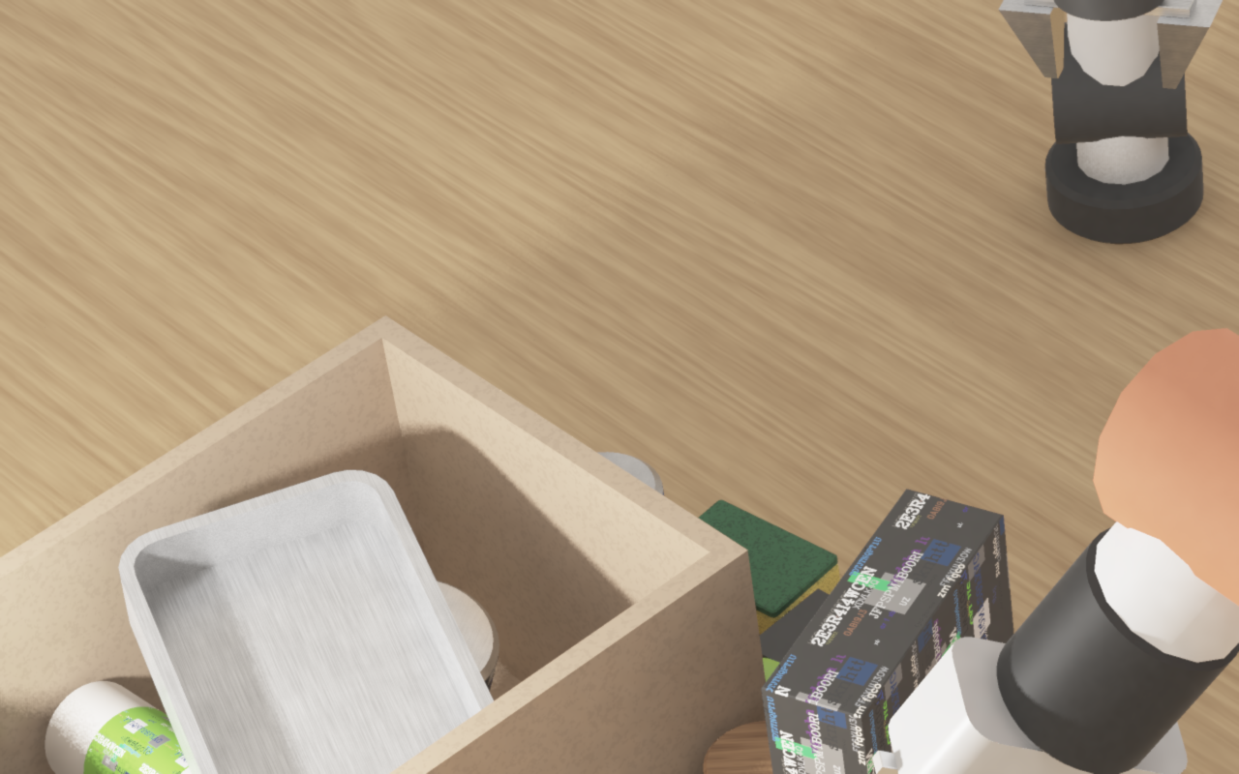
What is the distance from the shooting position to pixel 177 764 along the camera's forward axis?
7.561 feet

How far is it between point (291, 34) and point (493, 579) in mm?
704

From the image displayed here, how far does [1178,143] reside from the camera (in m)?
2.79

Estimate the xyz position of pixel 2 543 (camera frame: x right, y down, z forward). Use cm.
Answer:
(-37.8, 9.6, 268.4)

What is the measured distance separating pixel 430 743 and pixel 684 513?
179mm

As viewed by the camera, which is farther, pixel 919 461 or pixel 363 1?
pixel 363 1

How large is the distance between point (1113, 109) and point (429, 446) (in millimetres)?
529

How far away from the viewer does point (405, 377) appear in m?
2.44

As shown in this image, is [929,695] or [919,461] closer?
[929,695]

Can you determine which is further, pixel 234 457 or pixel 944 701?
pixel 234 457

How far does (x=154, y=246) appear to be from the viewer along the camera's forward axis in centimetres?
290.0

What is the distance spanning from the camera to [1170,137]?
2798mm

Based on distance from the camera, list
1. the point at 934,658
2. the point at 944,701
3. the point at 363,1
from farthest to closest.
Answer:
the point at 363,1
the point at 934,658
the point at 944,701

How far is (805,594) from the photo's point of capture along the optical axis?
8.307ft

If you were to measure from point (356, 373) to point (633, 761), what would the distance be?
30.1 cm

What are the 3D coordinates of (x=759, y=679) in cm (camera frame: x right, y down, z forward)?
(7.4, 15.5, 231.8)

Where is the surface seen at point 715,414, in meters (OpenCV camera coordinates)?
(0.059, 0.017, 2.696)

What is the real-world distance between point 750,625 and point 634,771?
0.321ft

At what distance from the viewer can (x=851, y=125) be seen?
2909 mm

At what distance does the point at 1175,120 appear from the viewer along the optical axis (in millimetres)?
2724

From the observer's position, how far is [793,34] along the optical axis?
118.03 inches

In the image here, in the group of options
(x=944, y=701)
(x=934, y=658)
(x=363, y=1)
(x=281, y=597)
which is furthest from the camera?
(x=363, y=1)

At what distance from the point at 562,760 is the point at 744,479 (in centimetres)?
44.5
